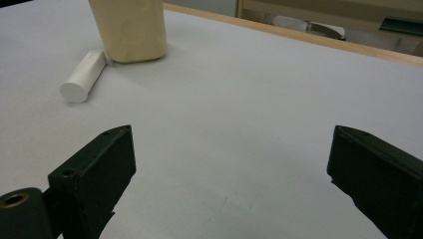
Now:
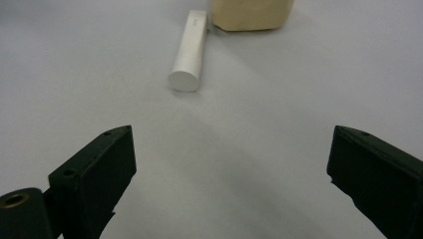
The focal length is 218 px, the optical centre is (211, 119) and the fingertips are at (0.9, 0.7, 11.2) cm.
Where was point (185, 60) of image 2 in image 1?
[74, 77]
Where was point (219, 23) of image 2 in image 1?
[113, 56]
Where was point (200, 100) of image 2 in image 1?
[89, 107]
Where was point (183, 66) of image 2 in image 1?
[71, 80]
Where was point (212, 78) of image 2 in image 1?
[103, 92]
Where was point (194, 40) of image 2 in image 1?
[86, 65]
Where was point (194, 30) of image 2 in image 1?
[88, 60]
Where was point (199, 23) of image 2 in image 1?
[94, 56]
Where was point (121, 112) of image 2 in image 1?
[15, 122]
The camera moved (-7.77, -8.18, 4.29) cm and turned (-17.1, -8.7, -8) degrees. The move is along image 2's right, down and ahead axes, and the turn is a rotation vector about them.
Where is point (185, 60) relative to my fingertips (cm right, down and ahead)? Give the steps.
Same point in image 1: (74, 77)
Lens distortion: small
Corrected for the turn = (74, 77) rotated by (17.1, 8.7, 8) degrees = (115, -8)
Disparity in x = 115 - 185 = -70 px
Pixels from centre = 115 - 211 = -96 px
Depth = (focal length * move right - pixels from centre * move ahead) / disparity = (218 * (-7.77) - (-96) * 4.29) / (-70) = (-1693.86 - (-411.84)) / (-70) = -1282.02 / (-70) = 18.3 cm
Right of the camera = (x - centre x) * depth / focal length = (185 - 211) * 18.3 / 218 = -2.2 cm
Down from the camera = (y - centre y) * depth / focal length = (60 - 119) * 18.3 / 218 = -5.0 cm
From the fingertips = (right, down, depth) - fingertips = (-2.2, -5.0, 18.3) - (0.9, 0.7, 11.2) = (-3.1, -5.7, 7.1) cm
Between the fingers? no
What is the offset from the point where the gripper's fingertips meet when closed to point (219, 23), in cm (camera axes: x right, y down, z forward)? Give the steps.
Same point in image 1: (113, 56)
Lens distortion: small
Corrected for the turn = (113, 56) rotated by (17.1, 8.7, 8) degrees = (154, -30)
Disparity in x = 154 - 219 = -65 px
Pixels from centre = 154 - 211 = -57 px
Depth = (focal length * move right - pixels from centre * move ahead) / disparity = (218 * (-7.77) - (-57) * 4.29) / (-65) = (-1693.86 - (-244.53)) / (-65) = -1449.33 / (-65) = 22.3 cm
Right of the camera ~ 0.9 cm
Down from the camera ~ -9.9 cm
From the fingertips = (right, down, depth) - fingertips = (0.9, -9.9, 22.3) - (0.9, 0.7, 11.2) = (0.0, -10.6, 11.1) cm
Between the fingers? no
